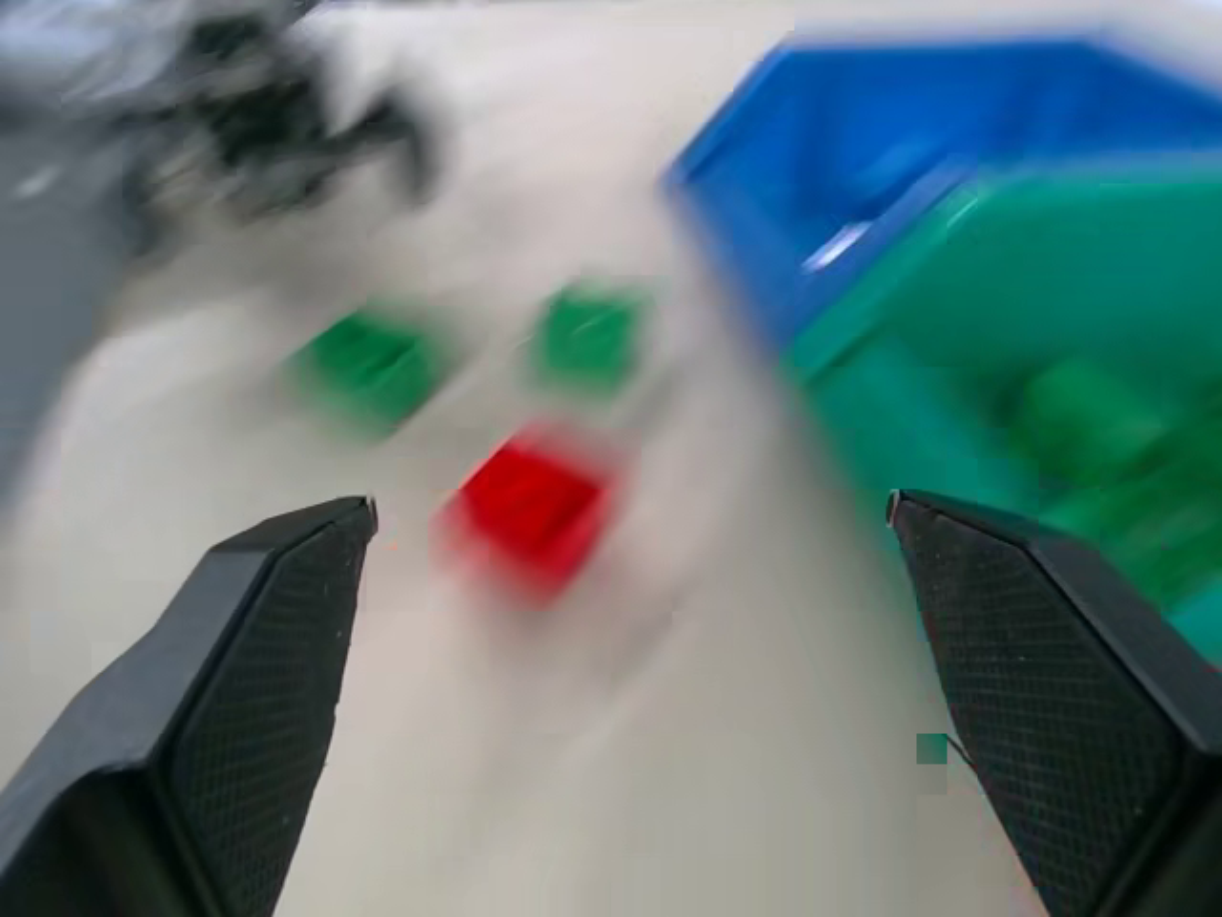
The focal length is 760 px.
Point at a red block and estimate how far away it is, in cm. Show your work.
Position in the image: (531, 511)
Edges: (495, 566), (573, 448)
Apparent span = sqrt((573 - 495)**2 + (566 - 448)**2) = 141 px
Real span ~ 3.7 cm
Depth = focal length * real span / apparent span = 760 * 3.7 / 141 = 19.9 cm
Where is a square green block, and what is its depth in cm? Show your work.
Position in the image: (587, 344)
Edges: (538, 331), (638, 345)
Apparent span = sqrt((638 - 538)**2 + (345 - 331)**2) = 101 px
Real span ~ 3.5 cm
Depth = focal length * real span / apparent span = 760 * 3.5 / 101 = 26.3 cm
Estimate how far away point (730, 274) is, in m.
0.269
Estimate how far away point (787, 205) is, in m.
0.309
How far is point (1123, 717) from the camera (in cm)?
6.0
